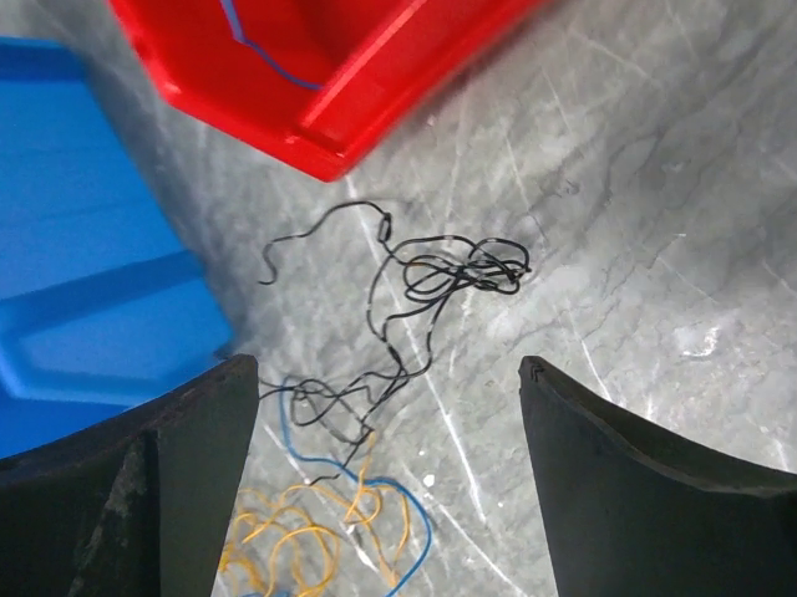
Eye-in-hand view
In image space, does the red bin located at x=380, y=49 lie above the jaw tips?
yes
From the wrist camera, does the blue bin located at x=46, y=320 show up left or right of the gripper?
left
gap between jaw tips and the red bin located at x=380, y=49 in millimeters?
93 millimetres
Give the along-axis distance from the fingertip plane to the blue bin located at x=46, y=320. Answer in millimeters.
64 millimetres
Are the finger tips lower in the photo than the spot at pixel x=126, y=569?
no
